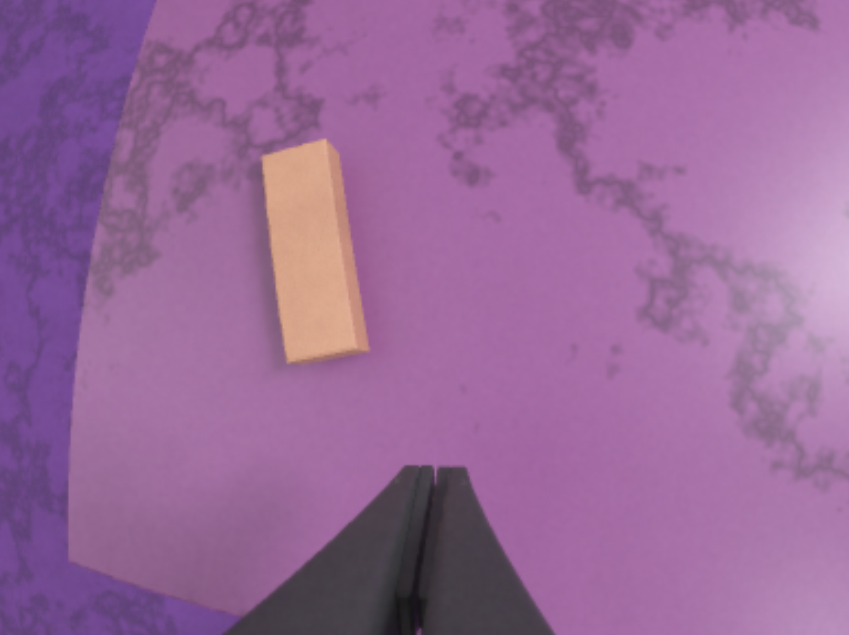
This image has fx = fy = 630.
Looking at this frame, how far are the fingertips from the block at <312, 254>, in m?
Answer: 0.111 m
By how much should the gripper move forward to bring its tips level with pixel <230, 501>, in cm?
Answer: 7.9 cm
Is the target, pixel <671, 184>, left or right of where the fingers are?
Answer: right
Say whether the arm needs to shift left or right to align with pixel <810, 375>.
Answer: right
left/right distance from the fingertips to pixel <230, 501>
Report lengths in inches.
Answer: left by 3.3 in
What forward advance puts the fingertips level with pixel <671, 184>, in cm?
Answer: 11.7 cm
